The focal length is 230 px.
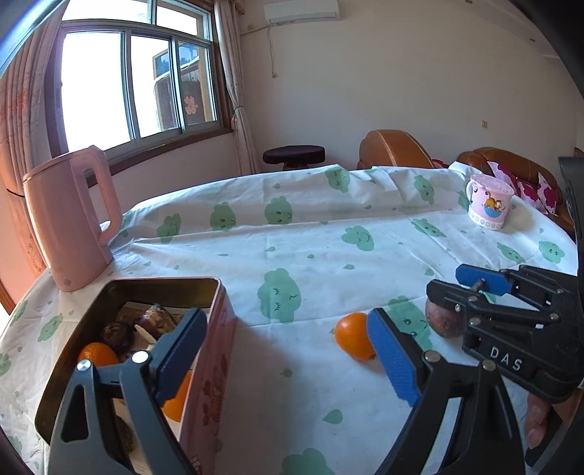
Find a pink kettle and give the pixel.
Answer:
(69, 223)

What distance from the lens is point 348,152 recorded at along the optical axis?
2215 mm

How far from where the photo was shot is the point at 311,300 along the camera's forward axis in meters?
0.21

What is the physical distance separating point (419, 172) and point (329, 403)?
1.439 ft

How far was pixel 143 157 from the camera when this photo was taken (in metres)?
1.06

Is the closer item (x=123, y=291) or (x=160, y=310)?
(x=160, y=310)

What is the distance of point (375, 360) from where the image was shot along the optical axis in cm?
15.0

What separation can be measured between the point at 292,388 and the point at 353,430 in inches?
2.18

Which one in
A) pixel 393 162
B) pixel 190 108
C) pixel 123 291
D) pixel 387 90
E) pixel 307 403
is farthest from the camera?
pixel 387 90

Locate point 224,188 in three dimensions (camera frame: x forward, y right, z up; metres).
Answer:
(0.368, -0.106, 0.107)

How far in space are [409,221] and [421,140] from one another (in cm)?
235.3

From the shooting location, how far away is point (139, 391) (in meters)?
0.05

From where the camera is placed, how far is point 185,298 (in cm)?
20.3

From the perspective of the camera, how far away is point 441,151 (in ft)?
6.22

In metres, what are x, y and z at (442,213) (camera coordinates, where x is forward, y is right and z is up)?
(0.339, 0.295, 0.068)

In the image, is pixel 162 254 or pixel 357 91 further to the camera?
pixel 357 91

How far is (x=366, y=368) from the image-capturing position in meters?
0.14

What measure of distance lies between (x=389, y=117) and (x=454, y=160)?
94.1 centimetres
